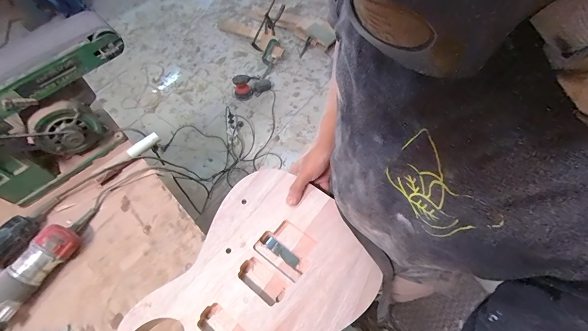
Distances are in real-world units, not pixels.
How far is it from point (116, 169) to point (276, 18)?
1.682 metres

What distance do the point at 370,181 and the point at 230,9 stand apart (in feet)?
8.432

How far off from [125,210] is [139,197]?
0.046 metres

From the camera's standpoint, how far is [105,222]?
70.0cm

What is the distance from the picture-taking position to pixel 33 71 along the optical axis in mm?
579

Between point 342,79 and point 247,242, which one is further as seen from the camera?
point 247,242

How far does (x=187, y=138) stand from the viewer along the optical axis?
169.0 cm

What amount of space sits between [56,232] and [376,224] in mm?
669

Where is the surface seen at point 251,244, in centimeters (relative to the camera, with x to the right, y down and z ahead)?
(-7.3, 13.4, 48.0)

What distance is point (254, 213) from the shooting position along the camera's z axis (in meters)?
0.509

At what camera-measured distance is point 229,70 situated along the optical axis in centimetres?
201.7

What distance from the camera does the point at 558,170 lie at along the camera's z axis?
14.6 cm

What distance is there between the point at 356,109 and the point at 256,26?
86.72 inches

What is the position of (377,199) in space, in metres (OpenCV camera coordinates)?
(0.099, 0.041, 0.336)

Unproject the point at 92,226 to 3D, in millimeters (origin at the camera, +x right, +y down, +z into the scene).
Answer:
(-496, 150, 694)

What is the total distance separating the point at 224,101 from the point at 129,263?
1353mm

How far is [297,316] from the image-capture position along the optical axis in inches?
16.72

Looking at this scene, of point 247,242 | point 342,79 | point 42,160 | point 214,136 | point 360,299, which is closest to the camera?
point 342,79

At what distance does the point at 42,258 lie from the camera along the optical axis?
1.915 ft

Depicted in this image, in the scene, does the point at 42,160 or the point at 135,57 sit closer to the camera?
the point at 42,160

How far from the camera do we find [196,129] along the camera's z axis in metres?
1.746

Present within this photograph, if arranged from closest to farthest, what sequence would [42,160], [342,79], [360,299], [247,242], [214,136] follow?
[342,79] < [360,299] < [247,242] < [42,160] < [214,136]

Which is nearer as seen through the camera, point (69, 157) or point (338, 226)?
point (338, 226)
